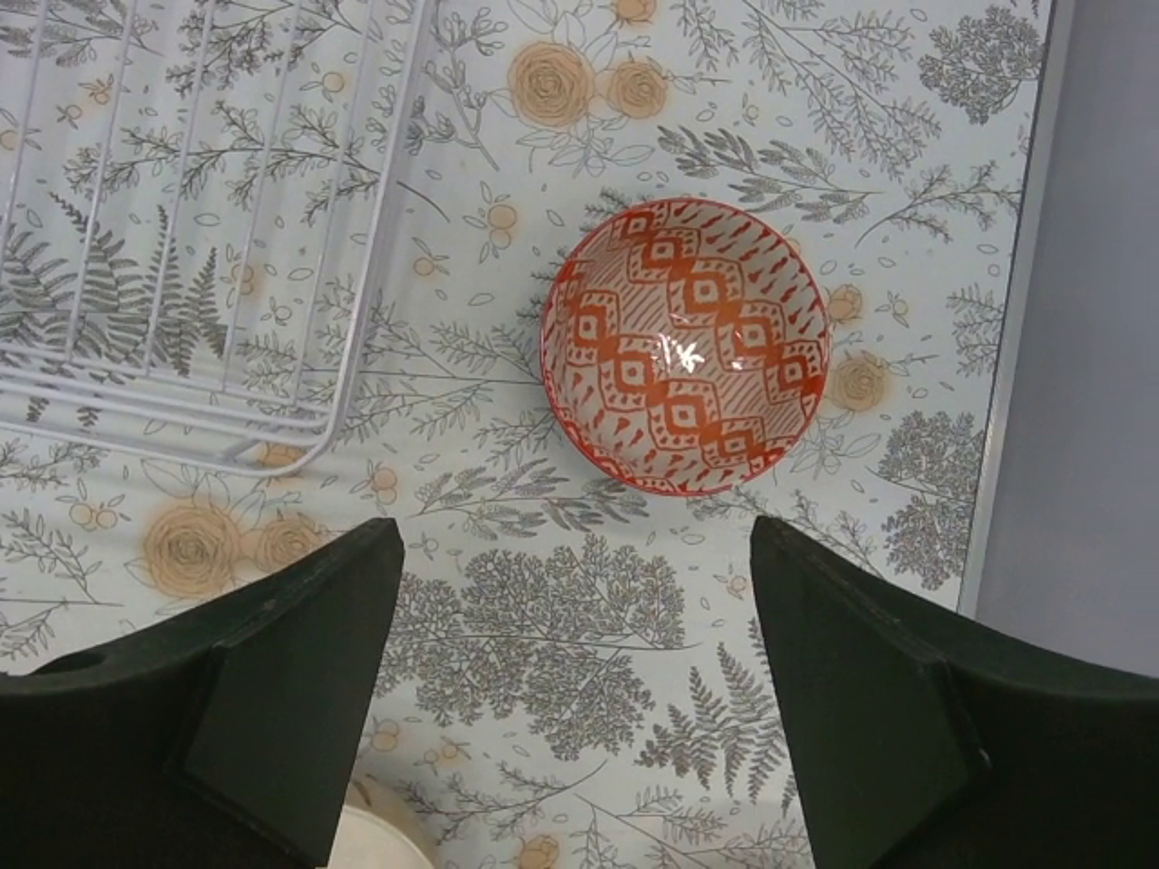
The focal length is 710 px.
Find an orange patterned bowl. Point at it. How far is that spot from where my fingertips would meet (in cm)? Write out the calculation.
Where the fingertips would meet: pixel (573, 534), depth: about 14.9 cm
Orange patterned bowl: pixel (685, 348), depth: about 33.0 cm
Ahead = object depth - fingertip depth = 33.0 - 14.9 = 18.1 cm
Right of the fingertips: about 5.0 cm
Down from the fingertips: about -6.3 cm
Total distance = sqrt(ahead^2 + right^2 + down^2) = sqrt(18.1^2 + 5.0^2 + (-6.3)^2) = 19.8 cm
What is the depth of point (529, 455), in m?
0.331
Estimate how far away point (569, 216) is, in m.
0.329
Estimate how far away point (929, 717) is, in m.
0.074
